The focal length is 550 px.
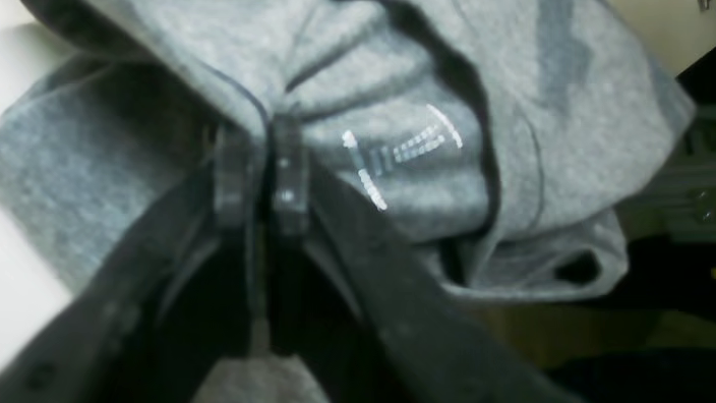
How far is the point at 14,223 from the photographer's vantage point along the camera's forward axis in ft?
0.43

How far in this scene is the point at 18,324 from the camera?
0.421 ft

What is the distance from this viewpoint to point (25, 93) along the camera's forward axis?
0.13 m

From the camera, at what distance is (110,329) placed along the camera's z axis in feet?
0.21

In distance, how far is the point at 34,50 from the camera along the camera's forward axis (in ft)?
0.46

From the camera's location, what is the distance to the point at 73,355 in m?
0.06

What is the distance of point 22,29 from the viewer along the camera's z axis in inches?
5.43
